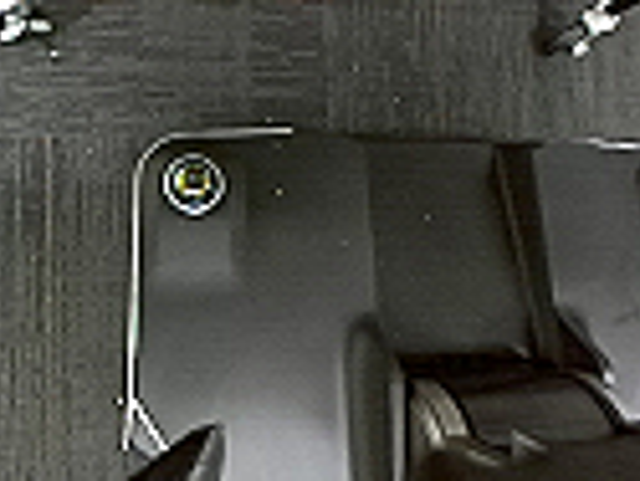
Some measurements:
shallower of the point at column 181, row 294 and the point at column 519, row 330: The point at column 181, row 294
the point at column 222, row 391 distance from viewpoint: 39 cm
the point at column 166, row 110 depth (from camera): 68 cm
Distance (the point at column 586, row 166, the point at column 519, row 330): 20 cm
